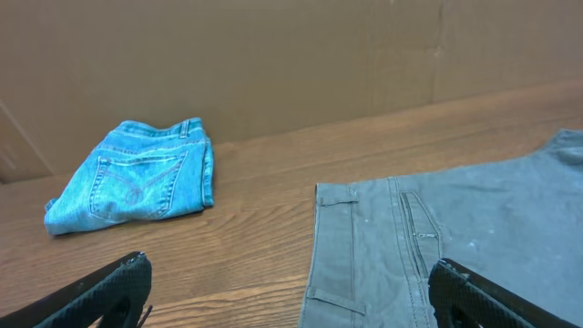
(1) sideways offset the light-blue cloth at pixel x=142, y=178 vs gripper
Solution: Left by 23.1 cm
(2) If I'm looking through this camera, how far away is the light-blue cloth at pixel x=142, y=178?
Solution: 45.2 cm
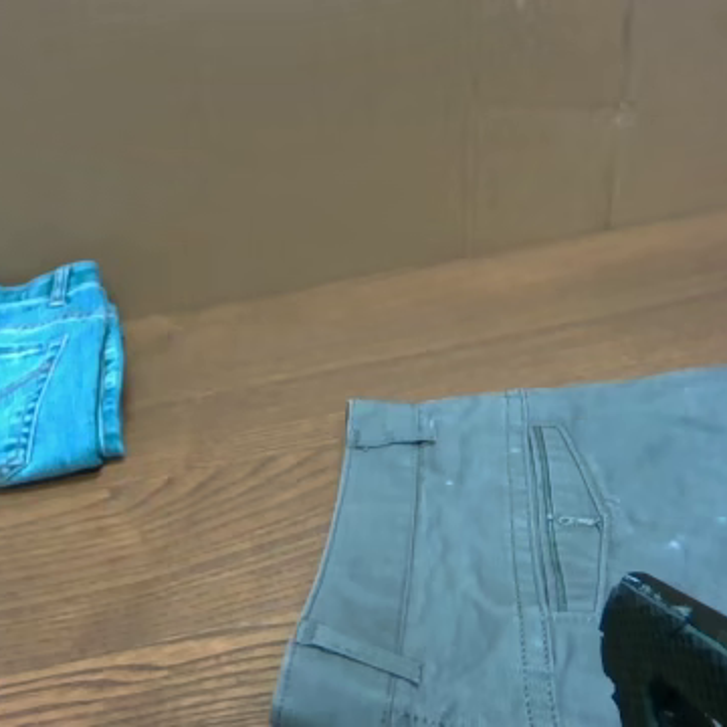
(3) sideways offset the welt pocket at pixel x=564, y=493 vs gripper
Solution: Right by 13.8 cm
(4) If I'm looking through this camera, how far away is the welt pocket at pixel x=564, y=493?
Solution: 34.2 cm
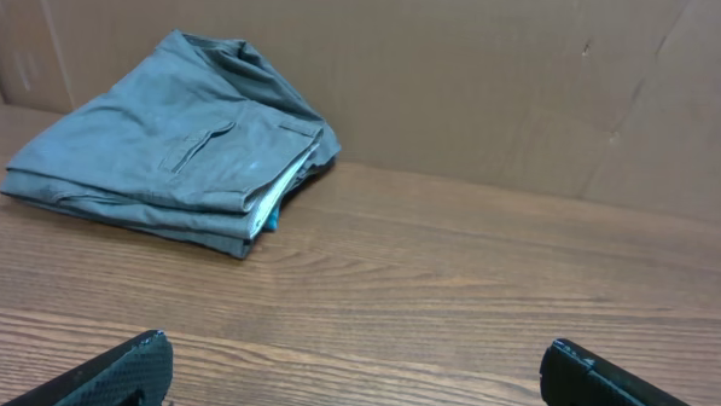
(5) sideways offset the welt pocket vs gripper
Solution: Left by 18.7 cm
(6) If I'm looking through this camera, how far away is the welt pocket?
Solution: 42.2 cm
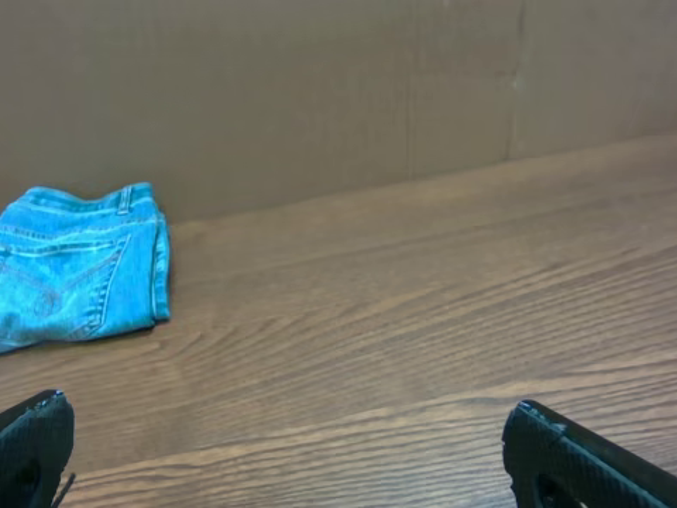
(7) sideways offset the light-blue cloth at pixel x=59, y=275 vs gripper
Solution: Left by 23.2 cm
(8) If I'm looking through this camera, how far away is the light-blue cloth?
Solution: 45.3 cm
